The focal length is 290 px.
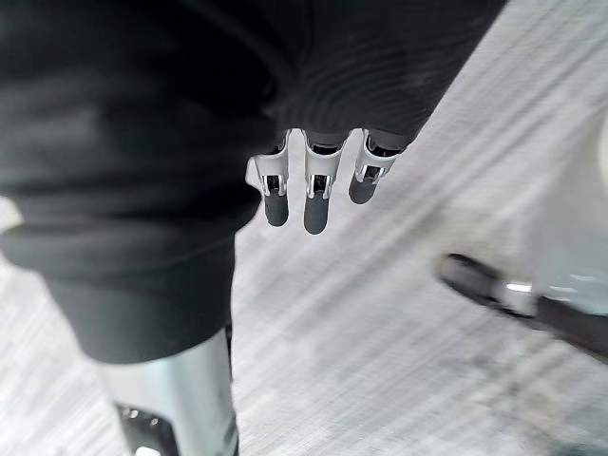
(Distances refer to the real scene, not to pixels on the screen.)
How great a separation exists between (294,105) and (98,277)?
5.1cm

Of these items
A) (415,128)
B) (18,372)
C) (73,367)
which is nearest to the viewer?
(415,128)

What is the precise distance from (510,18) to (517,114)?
18.7 cm

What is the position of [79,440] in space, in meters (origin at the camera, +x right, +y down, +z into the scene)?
(-0.700, 0.658, 0.917)

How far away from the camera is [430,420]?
508mm

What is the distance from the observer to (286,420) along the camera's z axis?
0.613 m

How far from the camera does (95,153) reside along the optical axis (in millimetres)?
38

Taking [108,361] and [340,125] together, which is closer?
[108,361]

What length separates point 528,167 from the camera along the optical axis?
47.9cm

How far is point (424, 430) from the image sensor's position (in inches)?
20.08

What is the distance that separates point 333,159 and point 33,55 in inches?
4.66

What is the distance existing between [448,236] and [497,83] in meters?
0.286

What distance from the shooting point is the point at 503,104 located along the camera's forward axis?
0.503 meters

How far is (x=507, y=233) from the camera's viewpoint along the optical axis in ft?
1.591

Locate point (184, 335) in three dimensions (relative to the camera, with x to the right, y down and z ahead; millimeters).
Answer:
(-22, 19, 57)

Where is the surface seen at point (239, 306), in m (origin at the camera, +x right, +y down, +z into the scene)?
(-0.134, 0.165, 0.693)

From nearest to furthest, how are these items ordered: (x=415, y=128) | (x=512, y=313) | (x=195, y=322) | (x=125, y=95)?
1. (x=125, y=95)
2. (x=195, y=322)
3. (x=415, y=128)
4. (x=512, y=313)

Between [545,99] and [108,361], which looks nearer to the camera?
[108,361]

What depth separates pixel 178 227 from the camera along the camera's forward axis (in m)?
0.050

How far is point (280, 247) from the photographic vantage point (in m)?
0.660

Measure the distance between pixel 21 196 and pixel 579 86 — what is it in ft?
2.293

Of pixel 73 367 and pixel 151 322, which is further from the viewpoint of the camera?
pixel 73 367

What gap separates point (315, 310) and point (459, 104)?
485mm
